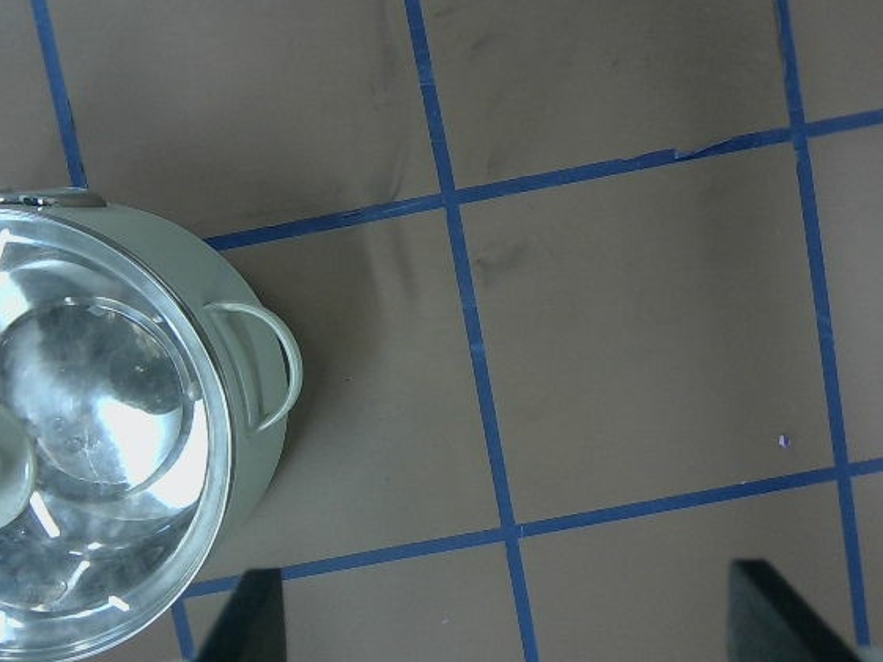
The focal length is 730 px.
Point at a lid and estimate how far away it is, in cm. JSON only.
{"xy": [87, 522], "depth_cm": 40.4}
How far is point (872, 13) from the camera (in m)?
0.48
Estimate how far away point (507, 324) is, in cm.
49.9
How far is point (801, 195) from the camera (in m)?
0.49
